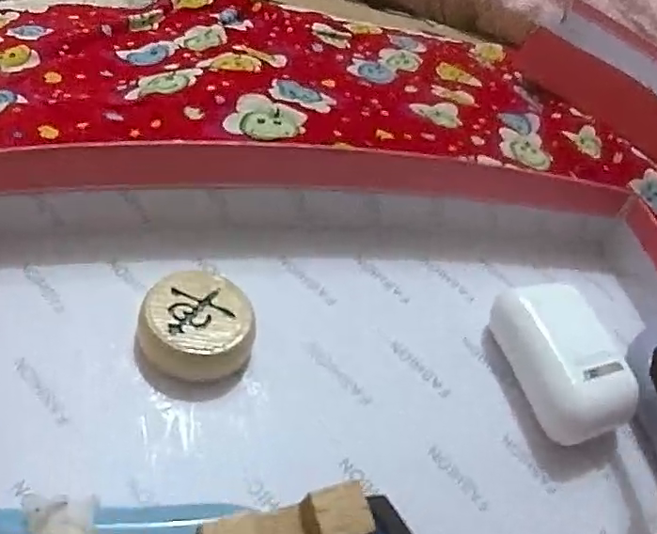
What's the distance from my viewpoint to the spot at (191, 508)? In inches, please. 4.1 inches
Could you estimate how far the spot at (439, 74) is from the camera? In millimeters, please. 413 millimeters
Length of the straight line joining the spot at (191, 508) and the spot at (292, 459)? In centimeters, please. 3.7 centimeters
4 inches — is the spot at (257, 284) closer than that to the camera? no
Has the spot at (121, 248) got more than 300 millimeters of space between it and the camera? no
